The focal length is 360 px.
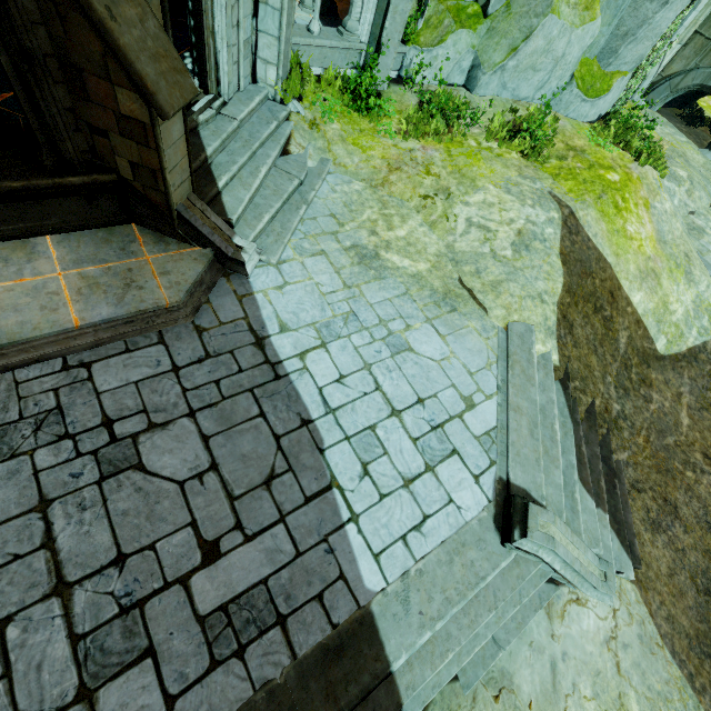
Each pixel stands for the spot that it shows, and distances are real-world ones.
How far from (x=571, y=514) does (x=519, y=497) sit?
1488mm

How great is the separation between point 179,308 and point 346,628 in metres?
4.73

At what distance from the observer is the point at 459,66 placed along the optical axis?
10.1 m

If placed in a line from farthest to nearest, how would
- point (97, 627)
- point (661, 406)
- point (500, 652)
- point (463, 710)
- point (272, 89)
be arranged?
1. point (661, 406)
2. point (272, 89)
3. point (500, 652)
4. point (463, 710)
5. point (97, 627)

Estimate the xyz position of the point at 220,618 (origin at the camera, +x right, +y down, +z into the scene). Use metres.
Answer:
(-1.44, 2.80, 3.79)

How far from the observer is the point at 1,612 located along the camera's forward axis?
11.1ft

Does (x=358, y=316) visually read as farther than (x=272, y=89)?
No

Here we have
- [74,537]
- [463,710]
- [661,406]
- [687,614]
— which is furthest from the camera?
[661,406]

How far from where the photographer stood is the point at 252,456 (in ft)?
15.4

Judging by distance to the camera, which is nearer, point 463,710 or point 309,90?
point 463,710

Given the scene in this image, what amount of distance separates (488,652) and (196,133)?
31.2ft

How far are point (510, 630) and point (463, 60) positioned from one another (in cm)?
1316

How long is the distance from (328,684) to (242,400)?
133 inches

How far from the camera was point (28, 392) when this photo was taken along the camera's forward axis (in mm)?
4371

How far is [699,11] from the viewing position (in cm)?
1497

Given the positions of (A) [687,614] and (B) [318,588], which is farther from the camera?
(A) [687,614]

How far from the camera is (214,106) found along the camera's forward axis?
6.88 meters

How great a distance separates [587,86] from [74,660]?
16.5 metres

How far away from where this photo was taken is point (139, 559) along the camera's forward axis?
385 cm

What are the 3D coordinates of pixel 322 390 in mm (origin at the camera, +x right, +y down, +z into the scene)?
(-503, 537, 5457)

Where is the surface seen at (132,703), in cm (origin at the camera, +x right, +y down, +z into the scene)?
(-208, 325, 332)

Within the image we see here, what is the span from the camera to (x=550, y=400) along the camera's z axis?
6707mm

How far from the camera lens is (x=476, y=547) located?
16.0ft
